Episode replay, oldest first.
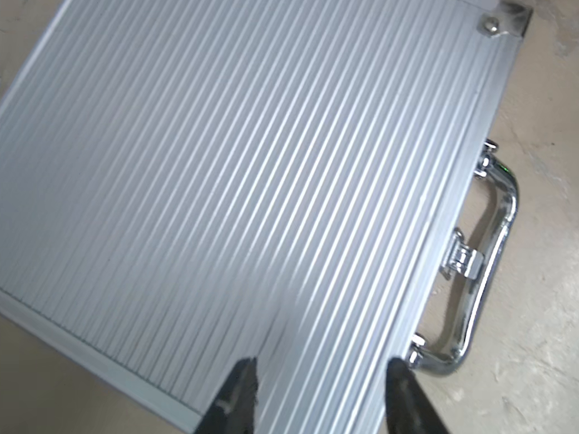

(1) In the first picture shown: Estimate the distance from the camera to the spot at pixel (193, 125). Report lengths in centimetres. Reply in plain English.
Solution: It's about 16.3 cm away.
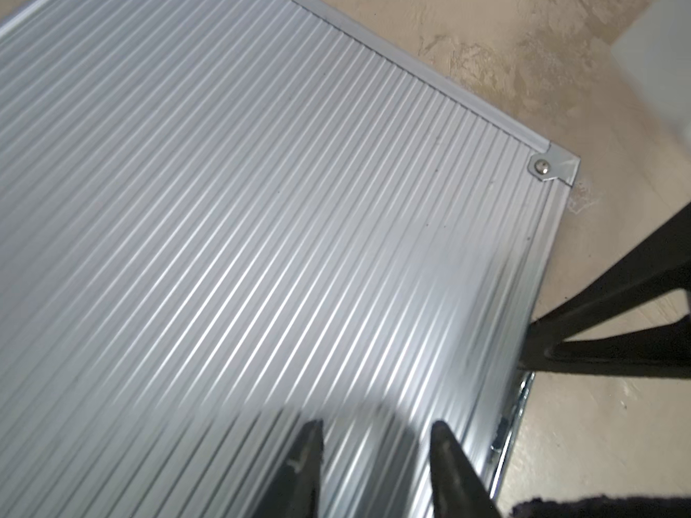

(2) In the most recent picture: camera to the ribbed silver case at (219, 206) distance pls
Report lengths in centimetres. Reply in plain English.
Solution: 12.1 cm or so.
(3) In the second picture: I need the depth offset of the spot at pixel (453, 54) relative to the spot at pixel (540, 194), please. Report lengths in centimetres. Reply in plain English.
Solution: Depth difference is 7.9 cm.
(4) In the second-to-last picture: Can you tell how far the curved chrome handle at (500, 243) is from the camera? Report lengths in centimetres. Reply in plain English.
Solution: Roughly 19.7 cm.
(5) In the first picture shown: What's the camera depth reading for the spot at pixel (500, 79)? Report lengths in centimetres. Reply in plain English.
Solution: 14.3 cm from the camera.
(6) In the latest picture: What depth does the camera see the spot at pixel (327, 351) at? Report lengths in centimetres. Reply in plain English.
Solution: It's roughly 11.1 cm from the lens.
